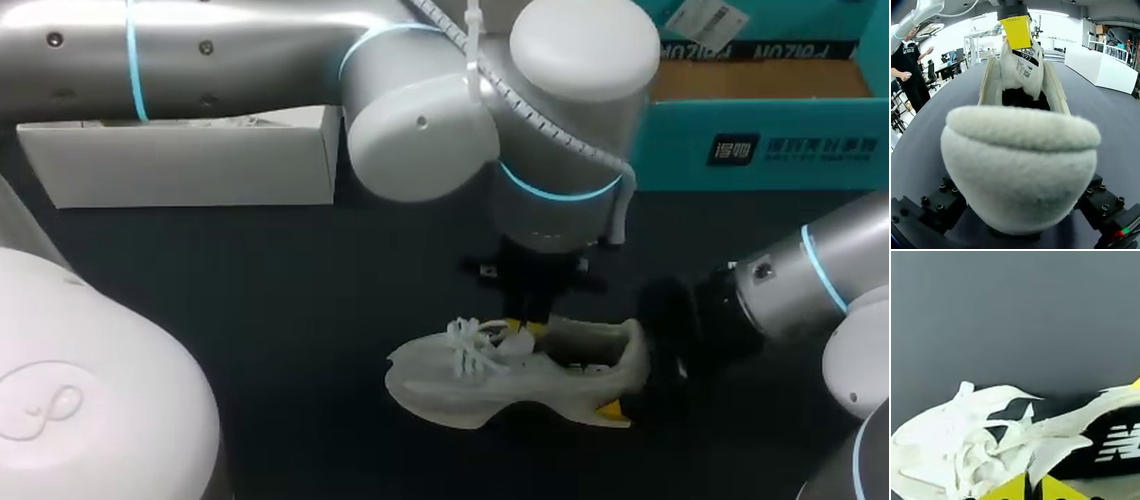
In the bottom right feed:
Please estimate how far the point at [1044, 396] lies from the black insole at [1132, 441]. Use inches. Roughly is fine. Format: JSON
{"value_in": 4}
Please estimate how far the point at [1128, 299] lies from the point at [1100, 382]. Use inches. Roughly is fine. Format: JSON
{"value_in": 4}
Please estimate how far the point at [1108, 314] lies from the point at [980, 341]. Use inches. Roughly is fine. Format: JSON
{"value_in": 5}
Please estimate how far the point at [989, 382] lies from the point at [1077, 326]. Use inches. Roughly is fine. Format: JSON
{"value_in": 4}
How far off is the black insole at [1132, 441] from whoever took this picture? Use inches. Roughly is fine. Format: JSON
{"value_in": 7}
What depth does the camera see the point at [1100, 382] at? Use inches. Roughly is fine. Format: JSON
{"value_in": 9}
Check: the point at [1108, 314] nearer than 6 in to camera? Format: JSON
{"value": false}
